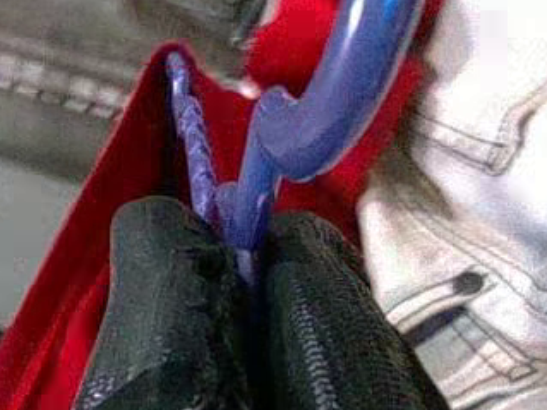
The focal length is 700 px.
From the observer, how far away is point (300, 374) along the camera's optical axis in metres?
0.07

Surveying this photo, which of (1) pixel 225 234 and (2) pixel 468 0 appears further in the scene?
(2) pixel 468 0

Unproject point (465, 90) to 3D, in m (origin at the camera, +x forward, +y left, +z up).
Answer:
(0.246, -0.065, 0.039)

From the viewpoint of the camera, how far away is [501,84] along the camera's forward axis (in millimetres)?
222

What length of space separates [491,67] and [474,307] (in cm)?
7.5

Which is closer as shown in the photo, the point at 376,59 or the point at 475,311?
the point at 376,59

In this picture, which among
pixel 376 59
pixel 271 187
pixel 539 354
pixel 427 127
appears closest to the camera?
pixel 376 59

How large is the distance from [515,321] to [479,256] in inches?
1.08

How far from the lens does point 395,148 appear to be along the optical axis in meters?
0.28

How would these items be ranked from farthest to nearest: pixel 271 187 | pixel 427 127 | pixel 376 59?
pixel 427 127 > pixel 271 187 > pixel 376 59

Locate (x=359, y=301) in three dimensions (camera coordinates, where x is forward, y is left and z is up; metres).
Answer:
(0.074, -0.009, -0.010)

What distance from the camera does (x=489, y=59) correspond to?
0.23 m

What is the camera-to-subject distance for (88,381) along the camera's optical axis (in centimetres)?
6.4

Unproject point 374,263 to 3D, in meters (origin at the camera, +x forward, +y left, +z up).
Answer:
(0.244, -0.034, -0.020)

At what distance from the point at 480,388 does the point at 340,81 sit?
0.16 m

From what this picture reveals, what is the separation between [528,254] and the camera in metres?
0.20

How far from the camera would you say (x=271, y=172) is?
0.08m

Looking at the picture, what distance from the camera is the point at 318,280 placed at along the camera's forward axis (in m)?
0.08

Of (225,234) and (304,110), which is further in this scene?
(225,234)

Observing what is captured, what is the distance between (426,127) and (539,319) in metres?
0.09

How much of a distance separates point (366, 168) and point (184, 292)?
19.9 cm

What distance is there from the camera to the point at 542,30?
0.655 ft
